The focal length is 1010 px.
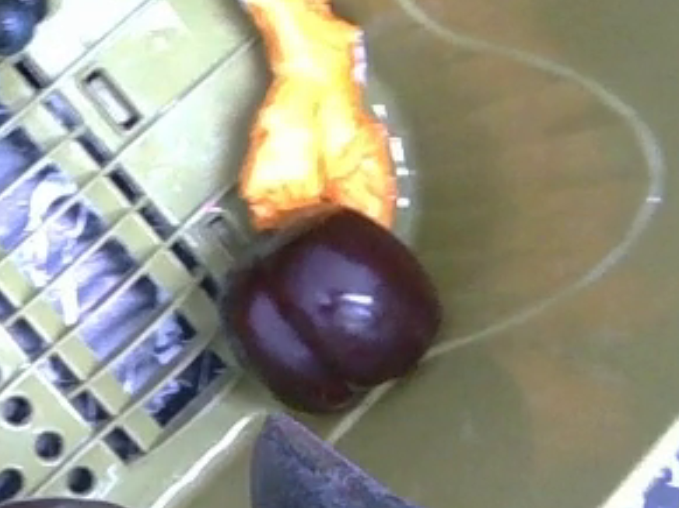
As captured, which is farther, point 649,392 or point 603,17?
point 603,17

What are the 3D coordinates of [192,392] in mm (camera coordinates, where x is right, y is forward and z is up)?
(-50, 340, -47)

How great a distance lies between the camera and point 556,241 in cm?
31.2

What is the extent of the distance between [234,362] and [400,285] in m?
0.068

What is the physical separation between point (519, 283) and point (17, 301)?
0.505ft

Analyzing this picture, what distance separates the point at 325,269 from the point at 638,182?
8.4 centimetres

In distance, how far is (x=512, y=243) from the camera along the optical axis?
1.074ft

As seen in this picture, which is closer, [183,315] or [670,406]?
[670,406]

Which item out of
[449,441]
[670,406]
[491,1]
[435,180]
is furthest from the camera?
[435,180]

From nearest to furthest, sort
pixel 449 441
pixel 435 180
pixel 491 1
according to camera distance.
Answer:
pixel 449 441
pixel 491 1
pixel 435 180

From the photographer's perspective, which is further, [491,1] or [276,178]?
[276,178]

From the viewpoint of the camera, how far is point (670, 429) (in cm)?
23.6

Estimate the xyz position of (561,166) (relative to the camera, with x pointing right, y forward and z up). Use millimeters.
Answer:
(61, 317, 25)

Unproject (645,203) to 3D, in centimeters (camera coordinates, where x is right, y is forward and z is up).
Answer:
(7.6, 28.8, 1.2)

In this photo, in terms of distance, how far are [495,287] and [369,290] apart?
0.134 feet

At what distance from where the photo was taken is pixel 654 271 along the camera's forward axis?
276mm

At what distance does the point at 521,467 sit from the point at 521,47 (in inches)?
4.92

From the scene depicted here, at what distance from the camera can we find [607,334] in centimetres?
27.5

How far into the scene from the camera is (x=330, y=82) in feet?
1.137

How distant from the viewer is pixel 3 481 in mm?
314

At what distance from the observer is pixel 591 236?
30.1 centimetres

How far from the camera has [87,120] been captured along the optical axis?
1.081 feet

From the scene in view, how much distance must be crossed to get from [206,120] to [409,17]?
0.072 meters
